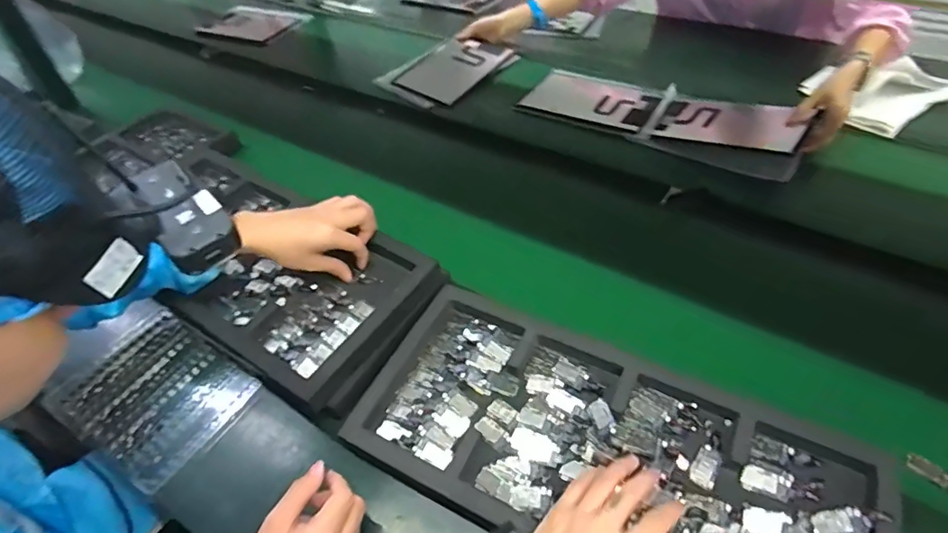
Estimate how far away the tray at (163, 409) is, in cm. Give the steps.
Edge pixels: (73, 333), (211, 446)
Physical span ≈ 21.4 cm
Span in pixels = sqrt((211 - 73)^2 + (446 - 333)^2) = 178 px
Focal length ≈ 520 px
Distance from the camera = focal length * physical span / span in pixels = 520 * 21.4 / 178 = 62.5 cm
